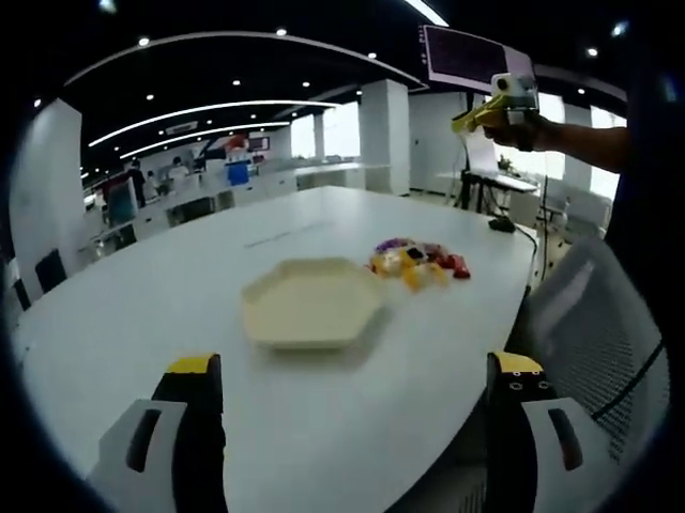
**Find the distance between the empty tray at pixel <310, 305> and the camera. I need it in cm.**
32.5 cm

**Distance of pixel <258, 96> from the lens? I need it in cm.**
408.6 cm

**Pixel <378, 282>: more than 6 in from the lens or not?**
yes

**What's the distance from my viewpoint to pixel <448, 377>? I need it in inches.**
8.0 in

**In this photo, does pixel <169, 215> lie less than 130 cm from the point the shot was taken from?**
no

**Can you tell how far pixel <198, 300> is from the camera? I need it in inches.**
13.2 in

